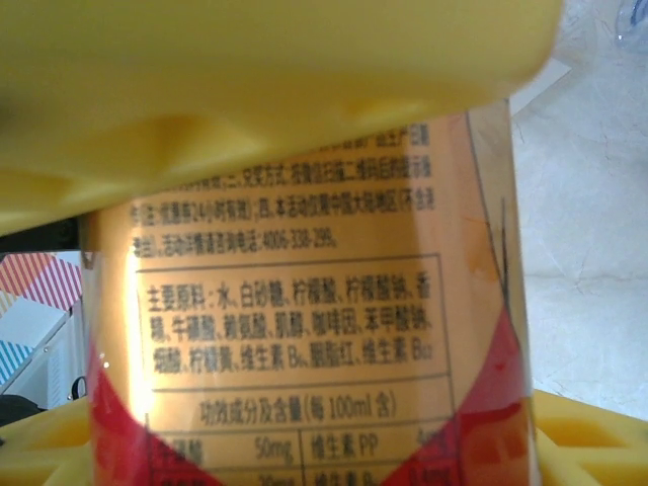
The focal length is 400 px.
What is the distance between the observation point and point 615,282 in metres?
0.241

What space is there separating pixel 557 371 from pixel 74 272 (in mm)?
673

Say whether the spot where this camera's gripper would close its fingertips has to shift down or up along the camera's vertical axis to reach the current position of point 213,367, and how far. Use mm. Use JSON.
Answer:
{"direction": "up", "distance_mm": 18}

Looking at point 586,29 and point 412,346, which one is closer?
point 412,346

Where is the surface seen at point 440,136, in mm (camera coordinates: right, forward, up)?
(17, 56, 15)

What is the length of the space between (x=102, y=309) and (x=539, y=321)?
0.874 feet

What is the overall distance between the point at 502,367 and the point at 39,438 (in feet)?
0.238

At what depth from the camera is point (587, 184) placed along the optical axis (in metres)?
0.277

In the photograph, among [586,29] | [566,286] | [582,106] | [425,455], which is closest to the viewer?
[425,455]

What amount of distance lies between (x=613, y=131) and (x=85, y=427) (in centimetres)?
35.2

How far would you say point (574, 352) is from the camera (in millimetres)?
237

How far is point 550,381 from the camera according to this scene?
0.237m

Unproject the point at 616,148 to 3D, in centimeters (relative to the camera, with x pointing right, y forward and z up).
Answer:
(21.0, 27.8, 6.8)

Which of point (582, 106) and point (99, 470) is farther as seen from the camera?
point (582, 106)

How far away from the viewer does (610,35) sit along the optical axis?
323mm

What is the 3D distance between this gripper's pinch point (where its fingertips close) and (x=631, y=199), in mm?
269

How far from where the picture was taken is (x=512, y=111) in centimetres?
34.1

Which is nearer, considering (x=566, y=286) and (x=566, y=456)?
(x=566, y=456)

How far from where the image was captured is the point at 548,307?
0.841ft

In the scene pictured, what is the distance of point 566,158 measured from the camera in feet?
0.970

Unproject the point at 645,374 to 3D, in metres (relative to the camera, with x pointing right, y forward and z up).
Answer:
(0.177, 0.214, -0.070)

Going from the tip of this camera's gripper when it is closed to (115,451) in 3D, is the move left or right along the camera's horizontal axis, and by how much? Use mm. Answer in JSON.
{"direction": "left", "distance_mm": 29}

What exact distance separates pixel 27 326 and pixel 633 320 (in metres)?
0.779

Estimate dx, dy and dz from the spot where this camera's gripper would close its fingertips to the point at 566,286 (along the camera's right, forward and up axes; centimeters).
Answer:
(15.9, 16.3, 0.8)

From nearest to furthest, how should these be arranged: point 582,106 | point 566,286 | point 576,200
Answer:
1. point 566,286
2. point 576,200
3. point 582,106

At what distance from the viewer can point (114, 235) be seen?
0.056 m
